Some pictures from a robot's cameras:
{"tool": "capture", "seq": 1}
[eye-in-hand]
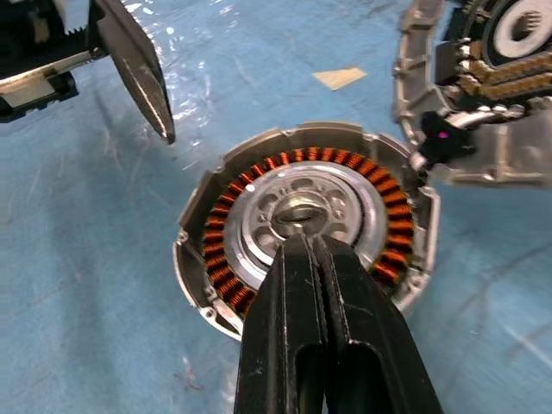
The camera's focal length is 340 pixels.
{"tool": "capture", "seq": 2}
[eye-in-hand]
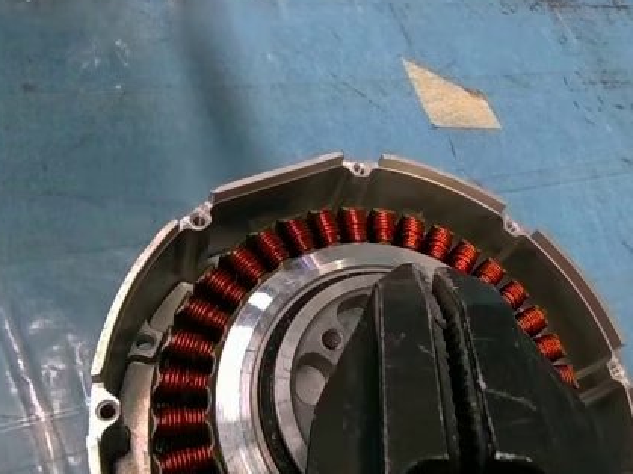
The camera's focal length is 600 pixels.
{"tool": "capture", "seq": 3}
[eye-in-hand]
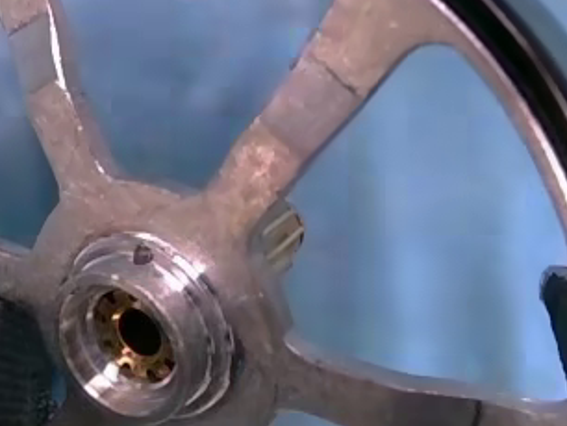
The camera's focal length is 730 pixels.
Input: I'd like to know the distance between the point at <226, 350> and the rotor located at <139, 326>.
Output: 0.5 inches
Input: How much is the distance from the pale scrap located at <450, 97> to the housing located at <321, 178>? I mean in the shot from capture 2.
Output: 3.0 inches
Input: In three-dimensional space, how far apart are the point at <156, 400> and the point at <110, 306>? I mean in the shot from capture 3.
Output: 0.5 inches
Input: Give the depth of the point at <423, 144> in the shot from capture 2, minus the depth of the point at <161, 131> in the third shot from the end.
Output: 1.3 inches
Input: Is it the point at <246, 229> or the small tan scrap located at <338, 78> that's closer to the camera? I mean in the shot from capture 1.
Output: the point at <246, 229>
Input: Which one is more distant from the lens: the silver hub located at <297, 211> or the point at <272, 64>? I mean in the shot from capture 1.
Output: the point at <272, 64>
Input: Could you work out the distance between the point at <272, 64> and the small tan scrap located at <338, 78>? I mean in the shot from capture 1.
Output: 2.1 inches
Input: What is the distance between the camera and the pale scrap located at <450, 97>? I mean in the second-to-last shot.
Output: 7.0 inches
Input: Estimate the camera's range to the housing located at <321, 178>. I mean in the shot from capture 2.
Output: 4.7 inches
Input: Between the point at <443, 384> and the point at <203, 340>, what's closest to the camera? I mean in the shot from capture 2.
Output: the point at <443, 384>
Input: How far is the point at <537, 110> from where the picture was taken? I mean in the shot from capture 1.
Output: 3.3 inches
